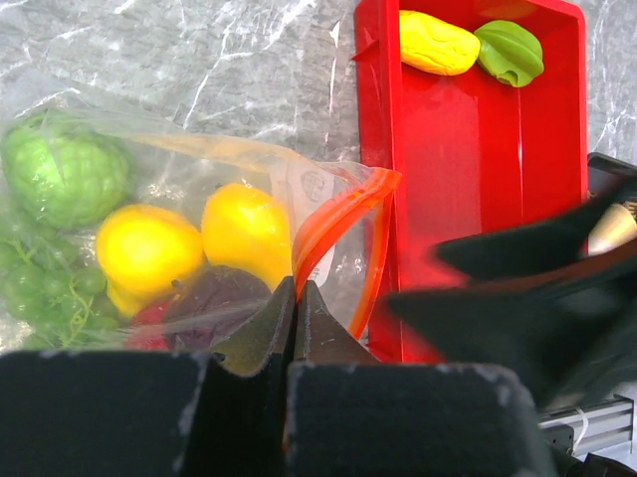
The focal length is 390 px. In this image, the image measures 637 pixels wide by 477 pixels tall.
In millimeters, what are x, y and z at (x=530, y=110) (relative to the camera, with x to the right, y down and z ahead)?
(276, -168, 497)

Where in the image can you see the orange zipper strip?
(333, 224)

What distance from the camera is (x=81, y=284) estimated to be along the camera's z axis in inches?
10.15

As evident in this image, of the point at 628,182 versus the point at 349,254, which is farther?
the point at 349,254

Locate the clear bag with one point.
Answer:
(199, 159)

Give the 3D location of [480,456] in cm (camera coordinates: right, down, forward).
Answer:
(1.2, 1.6, 2.9)

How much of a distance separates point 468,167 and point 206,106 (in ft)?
1.026

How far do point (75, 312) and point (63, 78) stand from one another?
171mm

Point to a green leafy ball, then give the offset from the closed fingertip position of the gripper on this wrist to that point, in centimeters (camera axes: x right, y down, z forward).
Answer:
(65, 174), offset (-14.4, -5.7, 8.0)

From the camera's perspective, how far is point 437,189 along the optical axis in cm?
45.0

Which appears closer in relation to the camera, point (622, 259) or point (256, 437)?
point (256, 437)

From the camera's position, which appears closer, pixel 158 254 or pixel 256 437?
pixel 256 437

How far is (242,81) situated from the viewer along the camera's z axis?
34.4 centimetres

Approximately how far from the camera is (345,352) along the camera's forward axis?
8.0 cm

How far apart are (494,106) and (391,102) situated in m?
0.236

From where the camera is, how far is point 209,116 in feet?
1.087

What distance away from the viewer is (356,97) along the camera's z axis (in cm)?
40.0

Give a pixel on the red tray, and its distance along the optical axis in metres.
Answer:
(468, 199), 0.473 metres

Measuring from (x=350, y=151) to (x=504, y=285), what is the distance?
271 mm

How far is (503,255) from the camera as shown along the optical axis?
0.238m

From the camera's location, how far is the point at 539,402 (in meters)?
0.146
